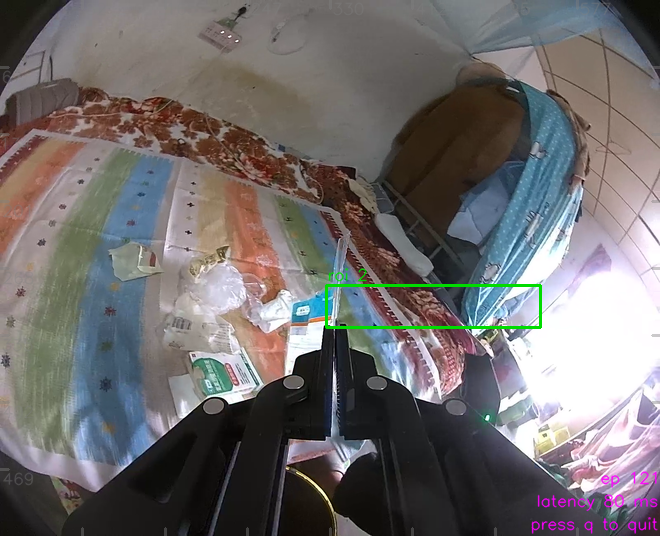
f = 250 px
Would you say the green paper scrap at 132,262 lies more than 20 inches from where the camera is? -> No
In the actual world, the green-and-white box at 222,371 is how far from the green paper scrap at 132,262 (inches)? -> About 9.1 inches apart.
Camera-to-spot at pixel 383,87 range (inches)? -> Maybe 42.1 inches.
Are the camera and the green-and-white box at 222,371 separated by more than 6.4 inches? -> Yes
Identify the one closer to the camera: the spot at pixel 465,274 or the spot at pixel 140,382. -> The spot at pixel 140,382, I think.
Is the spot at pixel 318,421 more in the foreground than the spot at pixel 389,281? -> Yes
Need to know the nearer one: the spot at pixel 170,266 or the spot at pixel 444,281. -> That's the spot at pixel 170,266.
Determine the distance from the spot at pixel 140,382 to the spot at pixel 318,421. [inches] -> About 12.8 inches.
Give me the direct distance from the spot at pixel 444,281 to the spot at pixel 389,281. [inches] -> Somewhere around 14.8 inches.
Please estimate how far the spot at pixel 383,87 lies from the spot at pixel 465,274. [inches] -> roughly 41.3 inches
